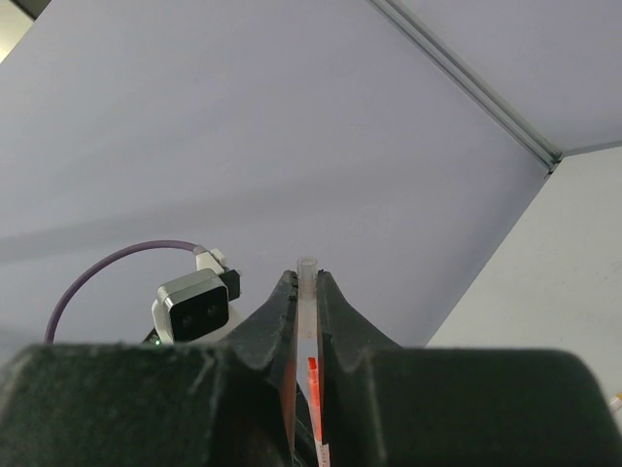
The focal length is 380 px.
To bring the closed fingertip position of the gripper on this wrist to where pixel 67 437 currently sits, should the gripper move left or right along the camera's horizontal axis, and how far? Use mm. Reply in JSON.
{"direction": "left", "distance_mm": 18}

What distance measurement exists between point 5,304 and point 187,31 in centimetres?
58.5

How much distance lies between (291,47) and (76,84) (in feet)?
1.28

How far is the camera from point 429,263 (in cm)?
78.9

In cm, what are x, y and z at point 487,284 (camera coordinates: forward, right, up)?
(68.1, 31.6, -8.7)

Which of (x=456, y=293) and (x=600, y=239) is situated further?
(x=456, y=293)

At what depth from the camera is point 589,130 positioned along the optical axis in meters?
0.67

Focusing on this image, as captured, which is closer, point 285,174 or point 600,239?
point 600,239

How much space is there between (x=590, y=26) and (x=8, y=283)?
1.01 meters

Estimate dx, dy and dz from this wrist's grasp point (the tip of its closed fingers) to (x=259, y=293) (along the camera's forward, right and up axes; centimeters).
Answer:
(58.7, -10.1, -9.3)

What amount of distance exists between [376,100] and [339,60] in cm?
10.5

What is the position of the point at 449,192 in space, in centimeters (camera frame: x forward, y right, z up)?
(78.6, 28.5, 9.2)

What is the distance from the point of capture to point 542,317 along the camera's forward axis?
0.53 m

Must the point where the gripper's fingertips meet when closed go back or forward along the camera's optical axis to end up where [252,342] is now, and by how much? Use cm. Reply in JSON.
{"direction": "back", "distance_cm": 6.9}

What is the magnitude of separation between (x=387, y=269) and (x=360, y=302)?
0.282 ft

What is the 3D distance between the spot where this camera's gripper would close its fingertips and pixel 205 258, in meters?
0.15

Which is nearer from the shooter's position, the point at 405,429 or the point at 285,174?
the point at 405,429

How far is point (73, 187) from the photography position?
2.194 ft

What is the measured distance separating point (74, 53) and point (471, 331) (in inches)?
33.00

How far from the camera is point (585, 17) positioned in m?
0.52

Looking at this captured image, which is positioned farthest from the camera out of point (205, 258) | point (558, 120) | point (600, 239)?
point (558, 120)

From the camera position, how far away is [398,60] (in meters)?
0.75

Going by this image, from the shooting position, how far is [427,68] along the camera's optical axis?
763 millimetres

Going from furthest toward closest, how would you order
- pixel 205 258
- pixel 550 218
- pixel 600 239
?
pixel 550 218, pixel 600 239, pixel 205 258

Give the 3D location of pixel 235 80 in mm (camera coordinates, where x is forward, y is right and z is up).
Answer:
(704, -144, 291)

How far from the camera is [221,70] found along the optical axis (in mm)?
699

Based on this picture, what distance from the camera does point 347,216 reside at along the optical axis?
75.5 centimetres
